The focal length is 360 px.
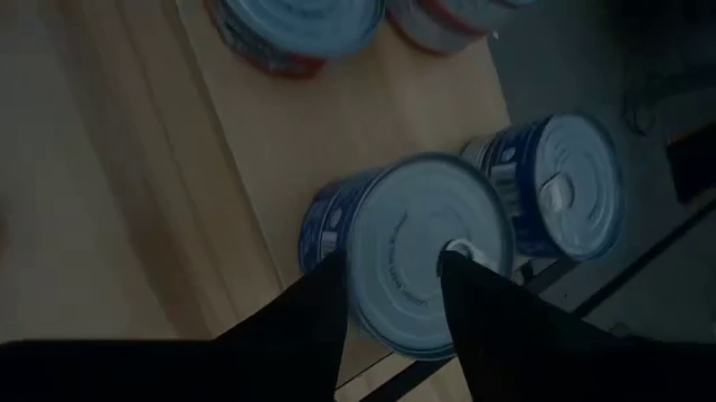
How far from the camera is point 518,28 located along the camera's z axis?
1.726 m

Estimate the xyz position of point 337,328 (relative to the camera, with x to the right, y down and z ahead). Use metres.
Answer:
(-0.005, 0.029, 0.083)

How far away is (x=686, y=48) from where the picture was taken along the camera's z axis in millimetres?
2481

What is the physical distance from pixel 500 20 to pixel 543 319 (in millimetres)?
184

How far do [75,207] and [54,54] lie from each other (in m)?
0.112

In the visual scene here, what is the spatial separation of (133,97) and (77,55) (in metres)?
0.045

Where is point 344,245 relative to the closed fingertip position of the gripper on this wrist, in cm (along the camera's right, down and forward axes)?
(-1.7, -0.2, 3.3)

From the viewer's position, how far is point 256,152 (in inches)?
7.18

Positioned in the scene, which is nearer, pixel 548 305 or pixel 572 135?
pixel 548 305

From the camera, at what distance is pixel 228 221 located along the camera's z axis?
12.33 inches

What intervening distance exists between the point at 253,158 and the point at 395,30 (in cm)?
12.1

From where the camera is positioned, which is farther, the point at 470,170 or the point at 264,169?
the point at 264,169

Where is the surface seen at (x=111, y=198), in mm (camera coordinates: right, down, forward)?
(-189, -4, 274)

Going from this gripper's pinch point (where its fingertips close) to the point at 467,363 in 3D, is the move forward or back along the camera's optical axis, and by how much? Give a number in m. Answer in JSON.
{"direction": "back", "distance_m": 0.024}

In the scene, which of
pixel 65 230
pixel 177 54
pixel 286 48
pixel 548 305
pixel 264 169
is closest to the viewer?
pixel 548 305

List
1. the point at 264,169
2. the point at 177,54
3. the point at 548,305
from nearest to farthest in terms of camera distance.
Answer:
the point at 548,305, the point at 264,169, the point at 177,54

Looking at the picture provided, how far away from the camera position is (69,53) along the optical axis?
0.873ft

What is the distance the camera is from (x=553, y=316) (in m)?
0.065

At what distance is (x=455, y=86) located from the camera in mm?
245

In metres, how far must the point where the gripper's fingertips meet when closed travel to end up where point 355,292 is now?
0.035

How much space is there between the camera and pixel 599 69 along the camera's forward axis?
2.007 metres

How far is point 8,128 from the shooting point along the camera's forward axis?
0.816 feet

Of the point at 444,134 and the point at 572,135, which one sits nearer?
the point at 572,135

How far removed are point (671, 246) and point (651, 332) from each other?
0.596m

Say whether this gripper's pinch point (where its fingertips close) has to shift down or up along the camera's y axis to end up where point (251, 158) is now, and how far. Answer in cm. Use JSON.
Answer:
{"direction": "up", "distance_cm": 4.1}

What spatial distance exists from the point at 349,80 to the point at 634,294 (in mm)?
2618

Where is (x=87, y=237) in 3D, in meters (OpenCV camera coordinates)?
(-0.201, 0.025, 0.266)
